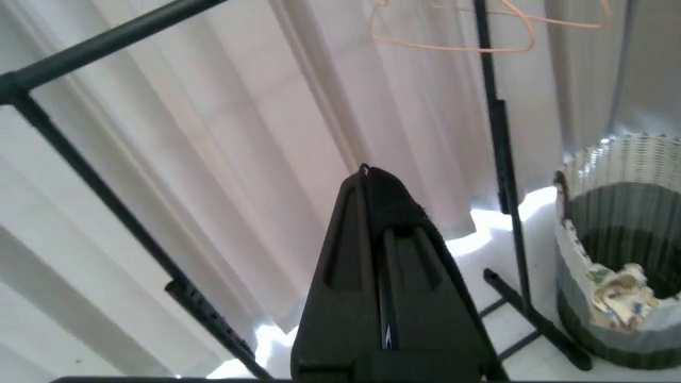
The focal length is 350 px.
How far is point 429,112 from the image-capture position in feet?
3.91

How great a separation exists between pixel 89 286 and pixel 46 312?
0.14 m

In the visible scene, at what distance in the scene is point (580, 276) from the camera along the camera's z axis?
26.75 inches

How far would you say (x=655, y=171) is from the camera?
0.88 meters

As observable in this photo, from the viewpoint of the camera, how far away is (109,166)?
0.96 metres

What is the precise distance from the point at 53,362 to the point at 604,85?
2279mm

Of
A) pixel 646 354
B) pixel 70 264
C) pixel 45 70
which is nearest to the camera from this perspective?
pixel 45 70

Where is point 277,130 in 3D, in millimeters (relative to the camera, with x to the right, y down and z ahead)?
(-176, -196, 1063)

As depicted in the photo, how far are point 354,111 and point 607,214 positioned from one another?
0.81 meters

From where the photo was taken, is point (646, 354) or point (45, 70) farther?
point (646, 354)

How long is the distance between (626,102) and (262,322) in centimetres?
171.6

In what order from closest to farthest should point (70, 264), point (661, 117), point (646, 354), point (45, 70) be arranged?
1. point (45, 70)
2. point (646, 354)
3. point (70, 264)
4. point (661, 117)

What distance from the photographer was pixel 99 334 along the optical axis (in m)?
1.18

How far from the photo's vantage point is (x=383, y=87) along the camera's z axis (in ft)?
3.61

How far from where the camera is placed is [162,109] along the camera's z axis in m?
0.94

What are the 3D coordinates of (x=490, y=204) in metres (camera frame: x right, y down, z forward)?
(0.648, 0.045, 1.430)

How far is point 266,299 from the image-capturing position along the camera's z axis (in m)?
1.35

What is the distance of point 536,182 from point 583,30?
23.60 inches

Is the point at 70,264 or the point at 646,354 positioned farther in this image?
the point at 70,264

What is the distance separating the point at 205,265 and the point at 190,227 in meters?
0.16

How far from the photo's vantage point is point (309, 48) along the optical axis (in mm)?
985

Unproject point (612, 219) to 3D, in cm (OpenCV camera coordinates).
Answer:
(82.4, 7.6, 100.5)

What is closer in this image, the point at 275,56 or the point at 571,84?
the point at 275,56
